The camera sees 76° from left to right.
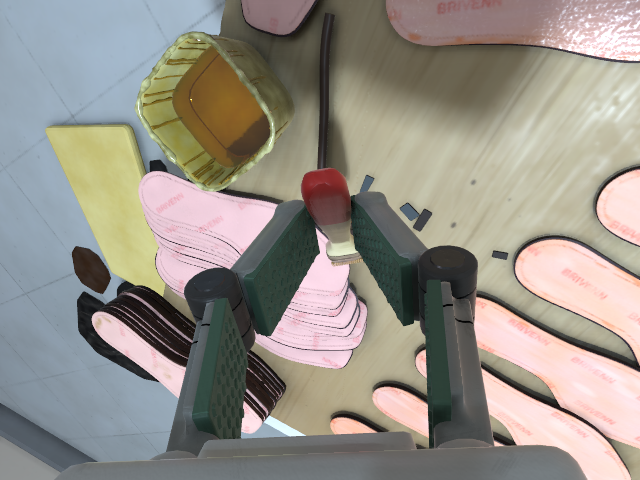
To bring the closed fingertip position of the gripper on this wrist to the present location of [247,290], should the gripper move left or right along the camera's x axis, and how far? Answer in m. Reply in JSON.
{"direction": "left", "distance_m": 0.027}

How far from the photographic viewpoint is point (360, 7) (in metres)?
0.303

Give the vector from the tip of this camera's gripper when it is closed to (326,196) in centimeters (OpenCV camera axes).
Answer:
(-0.3, -1.2, -2.8)

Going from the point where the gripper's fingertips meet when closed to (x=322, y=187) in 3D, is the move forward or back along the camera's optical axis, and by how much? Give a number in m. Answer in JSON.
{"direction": "back", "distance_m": 0.034}

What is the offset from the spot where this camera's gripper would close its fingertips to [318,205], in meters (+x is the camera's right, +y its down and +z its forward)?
(-0.006, -0.010, -0.021)

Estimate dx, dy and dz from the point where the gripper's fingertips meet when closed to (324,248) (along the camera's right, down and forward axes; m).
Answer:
(-0.001, 0.010, 0.240)

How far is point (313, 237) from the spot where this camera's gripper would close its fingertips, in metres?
0.009

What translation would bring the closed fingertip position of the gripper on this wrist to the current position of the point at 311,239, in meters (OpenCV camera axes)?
(-0.008, 0.002, 0.004)

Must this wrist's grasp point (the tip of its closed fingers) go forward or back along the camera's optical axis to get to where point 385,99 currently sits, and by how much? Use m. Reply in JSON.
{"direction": "forward", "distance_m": 0.170}

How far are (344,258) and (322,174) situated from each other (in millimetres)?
127

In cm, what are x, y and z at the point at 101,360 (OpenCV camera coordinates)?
(-75.5, 41.6, 142.6)

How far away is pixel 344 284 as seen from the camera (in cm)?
40.4

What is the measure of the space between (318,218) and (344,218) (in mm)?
11

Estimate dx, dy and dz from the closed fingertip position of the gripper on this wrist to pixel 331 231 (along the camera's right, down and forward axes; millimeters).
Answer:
(0, -2, 18)

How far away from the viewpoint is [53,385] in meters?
1.631

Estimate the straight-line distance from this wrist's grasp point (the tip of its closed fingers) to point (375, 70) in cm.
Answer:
21.1

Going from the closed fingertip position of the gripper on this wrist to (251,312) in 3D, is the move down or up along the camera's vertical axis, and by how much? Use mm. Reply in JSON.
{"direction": "down", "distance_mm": 25}

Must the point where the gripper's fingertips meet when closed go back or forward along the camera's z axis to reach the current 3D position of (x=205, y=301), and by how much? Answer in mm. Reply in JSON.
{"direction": "back", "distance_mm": 43}

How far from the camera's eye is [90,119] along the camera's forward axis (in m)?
0.942
